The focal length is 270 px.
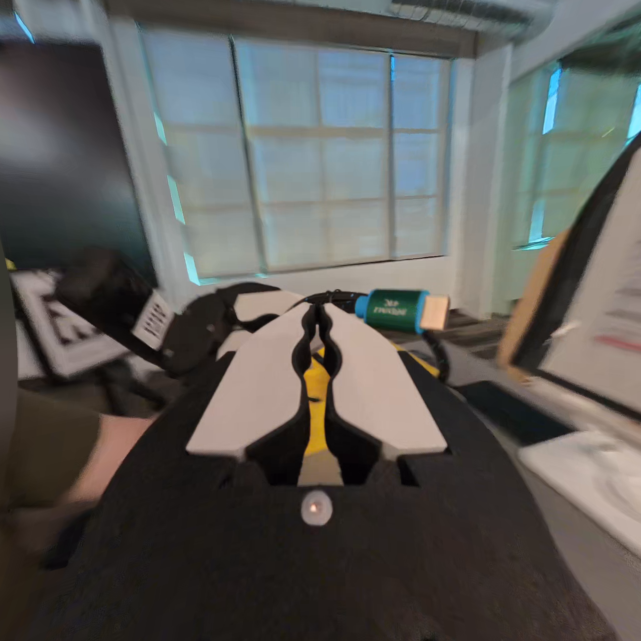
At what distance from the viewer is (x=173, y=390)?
2.164 meters

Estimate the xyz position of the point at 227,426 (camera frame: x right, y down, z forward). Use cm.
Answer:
(-2.4, 2.8, 7.0)

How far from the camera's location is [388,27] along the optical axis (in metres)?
2.528

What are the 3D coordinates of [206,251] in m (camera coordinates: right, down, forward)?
(-1.155, -0.693, 2.717)

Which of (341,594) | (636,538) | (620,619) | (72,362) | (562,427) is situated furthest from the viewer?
(72,362)

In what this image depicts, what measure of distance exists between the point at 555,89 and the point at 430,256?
2.450 m

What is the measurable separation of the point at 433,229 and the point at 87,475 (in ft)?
11.913

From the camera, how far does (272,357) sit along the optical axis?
3.66 inches

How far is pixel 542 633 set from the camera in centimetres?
3.7

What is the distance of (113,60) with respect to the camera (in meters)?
2.024

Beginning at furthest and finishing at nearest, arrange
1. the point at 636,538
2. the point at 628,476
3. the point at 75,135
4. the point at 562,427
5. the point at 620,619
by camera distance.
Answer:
the point at 75,135 → the point at 562,427 → the point at 628,476 → the point at 636,538 → the point at 620,619

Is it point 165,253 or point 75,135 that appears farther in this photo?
point 165,253

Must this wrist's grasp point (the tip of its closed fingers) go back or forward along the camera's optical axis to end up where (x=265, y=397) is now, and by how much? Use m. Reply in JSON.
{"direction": "back", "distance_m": 0.067}

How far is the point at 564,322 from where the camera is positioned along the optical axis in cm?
35.4

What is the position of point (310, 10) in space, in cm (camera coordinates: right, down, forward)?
(-8.3, -262.6, 227.8)

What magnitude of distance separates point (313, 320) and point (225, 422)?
0.203 feet

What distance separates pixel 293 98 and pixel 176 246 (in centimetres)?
179.8

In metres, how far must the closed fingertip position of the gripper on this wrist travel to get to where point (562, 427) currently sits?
0.563

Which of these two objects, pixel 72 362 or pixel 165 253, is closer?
pixel 72 362

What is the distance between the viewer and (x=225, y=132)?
8.200 feet

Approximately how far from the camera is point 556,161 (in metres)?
3.490

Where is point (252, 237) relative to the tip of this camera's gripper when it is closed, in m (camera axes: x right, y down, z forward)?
(-0.700, -0.851, 2.645)

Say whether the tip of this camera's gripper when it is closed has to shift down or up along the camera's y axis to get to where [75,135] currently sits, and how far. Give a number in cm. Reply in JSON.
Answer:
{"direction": "up", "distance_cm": 73.3}

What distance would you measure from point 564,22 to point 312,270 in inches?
112.84

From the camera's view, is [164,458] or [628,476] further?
[628,476]

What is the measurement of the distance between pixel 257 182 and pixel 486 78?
2.546 meters

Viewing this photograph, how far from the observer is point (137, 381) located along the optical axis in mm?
1648
